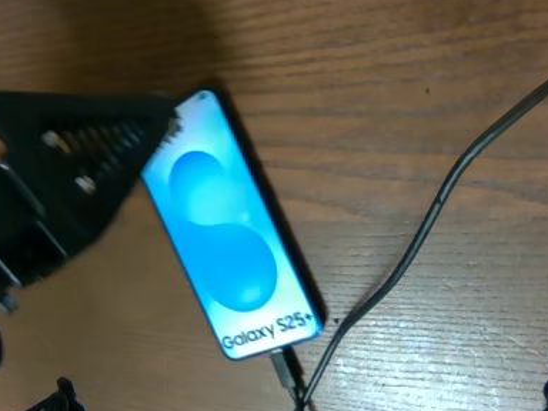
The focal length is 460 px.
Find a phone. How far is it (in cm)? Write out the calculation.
Position in the image: (224, 221)
Opposite edges: (176, 250), (278, 204)
Span in the image = sqrt((278 - 176)**2 + (250 - 204)**2) = 112 px
True span ~ 7.0 cm
Distance from the camera = focal length * true span / span in the image = 460 * 7.0 / 112 = 28.8 cm
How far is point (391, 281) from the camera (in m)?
0.255
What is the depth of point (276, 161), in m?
0.265
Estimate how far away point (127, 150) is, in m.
0.205
